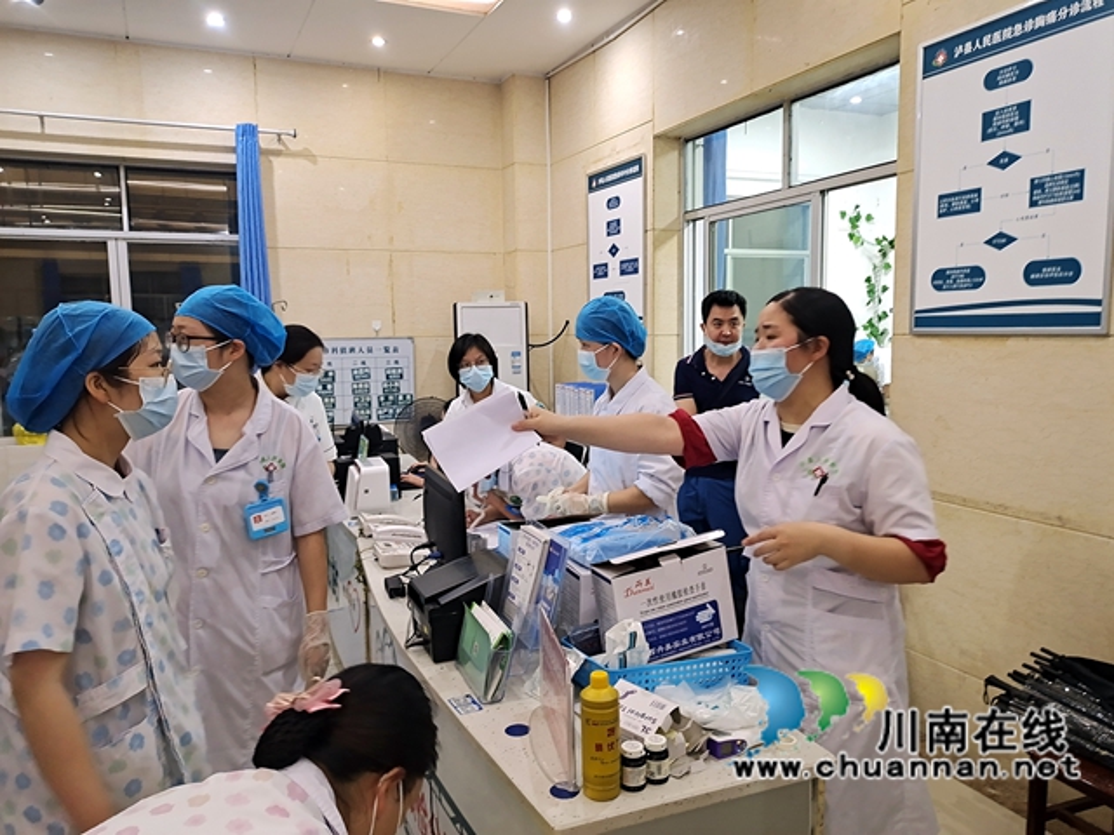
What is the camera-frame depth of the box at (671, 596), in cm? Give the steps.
Edges: (598, 621), (732, 593)
Physical size parallel to the image plane ≈ 30.9 cm
Apparent size = √((732 - 598)² + (621 - 593)²) = 137 px
Focal length ≈ 840 px
Distance from the camera = focal length · physical size / apparent size = 840 · 30.9 / 137 = 189.5 cm
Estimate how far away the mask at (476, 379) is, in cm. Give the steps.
Edges: (459, 376), (494, 376)
Physical size parallel to the image plane ≈ 13.0 cm
Apparent size = 494 - 459 = 35 px
Distance from the camera = focal length · physical size / apparent size = 840 · 13.0 / 35 = 312.0 cm
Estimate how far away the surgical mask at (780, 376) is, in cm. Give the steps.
Edges: (776, 347), (776, 402)
Physical size parallel to the image plane ≈ 10.5 cm
Apparent size = 402 - 347 = 55 px
Distance from the camera = focal length · physical size / apparent size = 840 · 10.5 / 55 = 160.4 cm
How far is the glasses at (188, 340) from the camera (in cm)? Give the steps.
Edges: (166, 336), (229, 344)
Physical size parallel to the image plane ≈ 13.6 cm
Apparent size = √((229 - 166)² + (344 - 336)²) = 64 px
Distance from the camera = focal length · physical size / apparent size = 840 · 13.6 / 64 = 178.5 cm
